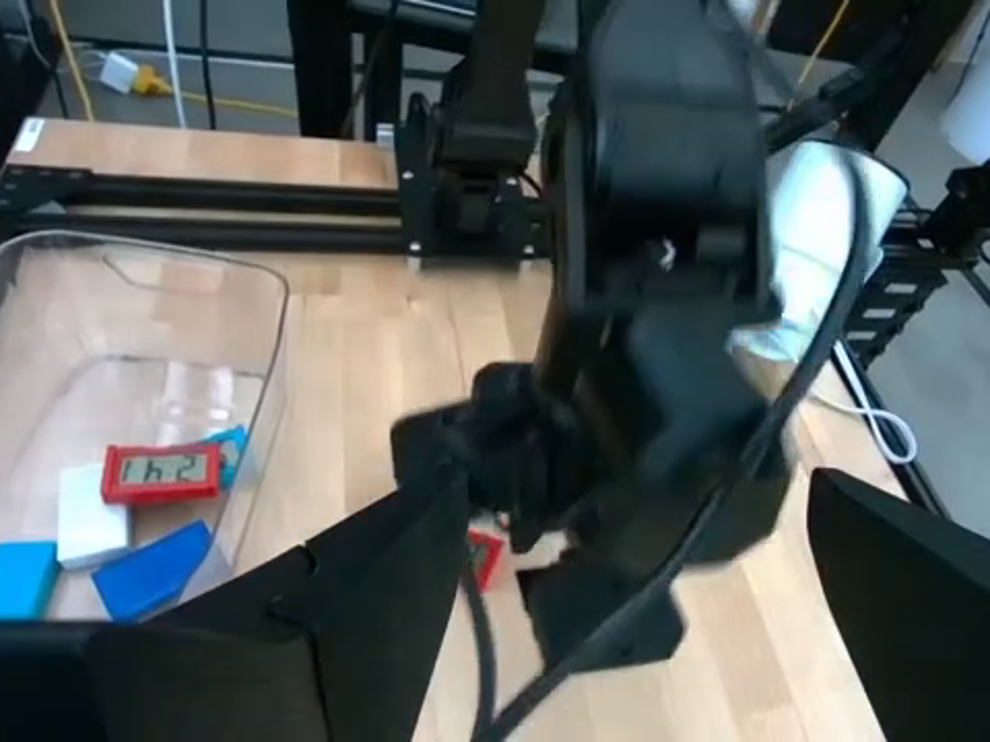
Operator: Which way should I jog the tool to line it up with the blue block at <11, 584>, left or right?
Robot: left
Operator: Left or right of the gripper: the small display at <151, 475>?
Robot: left
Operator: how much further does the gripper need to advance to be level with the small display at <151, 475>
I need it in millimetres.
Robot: 271 mm
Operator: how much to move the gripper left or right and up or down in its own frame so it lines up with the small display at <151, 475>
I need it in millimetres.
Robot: left 275 mm / down 143 mm
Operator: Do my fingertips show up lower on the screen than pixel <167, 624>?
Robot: no
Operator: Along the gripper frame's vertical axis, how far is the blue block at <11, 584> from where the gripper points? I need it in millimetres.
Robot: down 177 mm
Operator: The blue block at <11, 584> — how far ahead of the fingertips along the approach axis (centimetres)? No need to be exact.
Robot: 21 cm
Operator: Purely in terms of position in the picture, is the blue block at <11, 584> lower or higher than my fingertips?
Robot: lower
